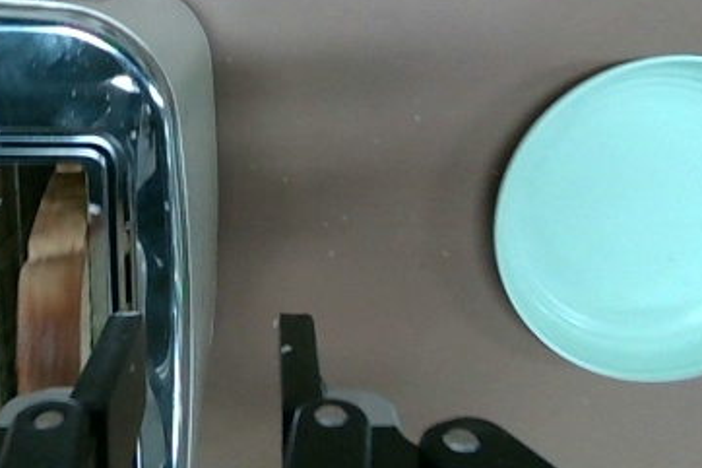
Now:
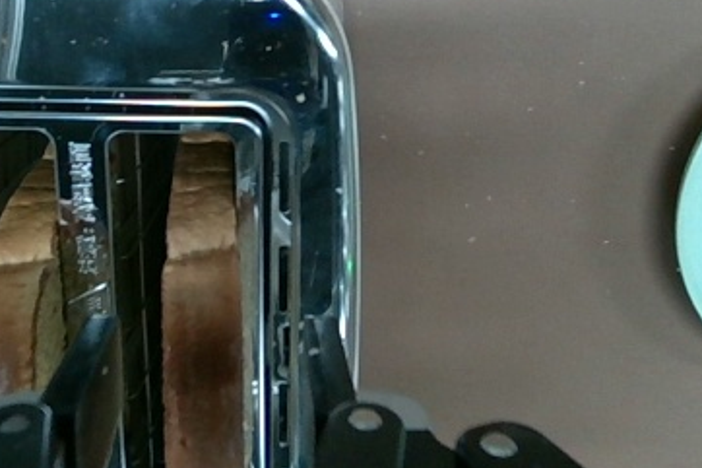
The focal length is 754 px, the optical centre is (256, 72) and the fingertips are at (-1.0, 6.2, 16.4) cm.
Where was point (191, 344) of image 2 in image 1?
[41, 331]
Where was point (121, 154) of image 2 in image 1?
[2, 180]
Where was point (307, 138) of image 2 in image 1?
[140, 168]
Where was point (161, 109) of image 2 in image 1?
[28, 145]
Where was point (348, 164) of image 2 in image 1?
[174, 188]
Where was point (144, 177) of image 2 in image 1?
[24, 199]
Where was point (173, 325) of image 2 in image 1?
[27, 315]
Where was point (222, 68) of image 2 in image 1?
[72, 113]
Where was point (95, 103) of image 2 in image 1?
out of view
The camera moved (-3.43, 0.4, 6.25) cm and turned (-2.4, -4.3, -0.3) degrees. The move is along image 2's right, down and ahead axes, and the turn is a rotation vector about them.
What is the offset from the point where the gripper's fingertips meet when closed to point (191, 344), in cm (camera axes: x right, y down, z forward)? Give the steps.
Match in image 1: (41, 331)
Lens distortion: small
Without the rotation = (41, 331) rotated by (2.4, 4.3, 0.3) degrees = (102, 291)
Shift in x = 102 − 191 = -89 px
Pixels from centre = 102 − 256 = -154 px
Depth = (focal length × move right − pixels from centre × move ahead) ÷ shift = (754 × (-3.43) − (-154) × 6.25) ÷ (-89) = (-2586.22 − (-962.5)) ÷ (-89) = -1623.72 ÷ (-89) = 18.2 cm
Right of the camera = (x − centre x) × depth ÷ focal length = (191 − 256) × 18.2 ÷ 754 = -1.6 cm
Down from the camera = (y − centre y) × depth ÷ focal length = (344 − 72) × 18.2 ÷ 754 = 6.6 cm
Offset = (right, down, depth) − fingertips = (-1.6, 6.6, 18.2) − (-1.0, 6.2, 16.4) = (-0.6, 0.4, 1.8) cm
Between the fingers? no
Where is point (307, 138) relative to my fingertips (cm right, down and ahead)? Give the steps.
Match in image 1: (140, 168)
Lens distortion: small
Without the rotation = (140, 168) rotated by (2.4, 4.3, 0.3) degrees = (197, 135)
Shift in x = 197 − 307 = -110 px
Pixels from centre = 197 − 256 = -59 px
Depth = (focal length × move right − pixels from centre × move ahead) ÷ shift = (754 × (-3.43) − (-59) × 6.25) ÷ (-110) = (-2586.22 − (-368.75)) ÷ (-110) = -2217.47 ÷ (-110) = 20.2 cm
Right of the camera = (x − centre x) × depth ÷ focal length = (307 − 256) × 20.2 ÷ 754 = 1.4 cm
Down from the camera = (y − centre y) × depth ÷ focal length = (138 − 72) × 20.2 ÷ 754 = 1.8 cm
Offset = (right, down, depth) − fingertips = (1.4, 1.8, 20.2) − (-1.0, 6.2, 16.4) = (2.4, -4.4, 3.8) cm
Between the fingers? no
